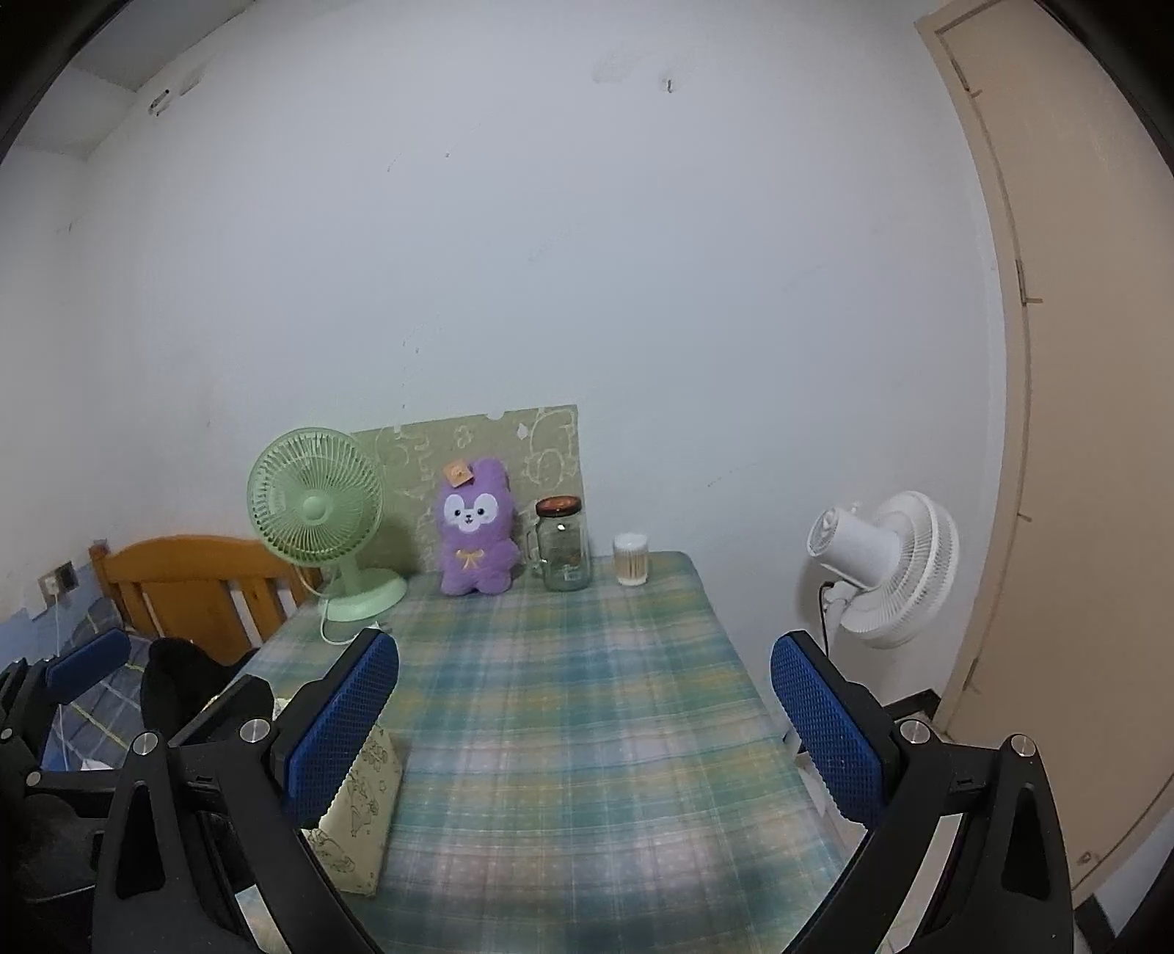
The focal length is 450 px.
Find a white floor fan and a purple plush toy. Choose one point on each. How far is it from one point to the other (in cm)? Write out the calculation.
White floor fan: pixel (894, 561), depth ≈ 63.3 cm
Purple plush toy: pixel (475, 514), depth ≈ 71.9 cm
Difference across the image ≈ 70.9 cm
Depth difference = 71.9 − 63.3 = 8.6 cm
Distance = √(difference across the image² + depth difference²) = √(70.9² + 8.6²) = 71.4 cm
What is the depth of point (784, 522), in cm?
83.3
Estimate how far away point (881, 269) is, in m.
0.685
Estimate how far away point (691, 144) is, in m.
0.610
